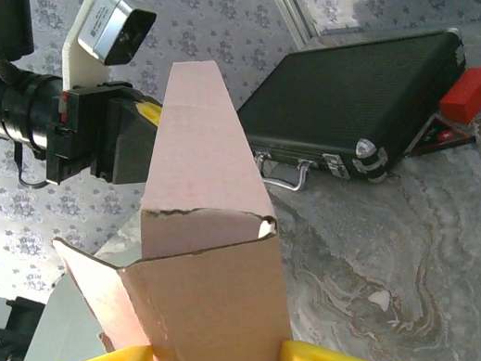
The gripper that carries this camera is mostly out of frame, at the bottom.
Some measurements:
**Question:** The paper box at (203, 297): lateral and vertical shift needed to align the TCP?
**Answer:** 0.3 cm to the left and 2.2 cm up.

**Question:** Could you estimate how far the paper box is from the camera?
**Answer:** Roughly 8.2 cm from the viewpoint.

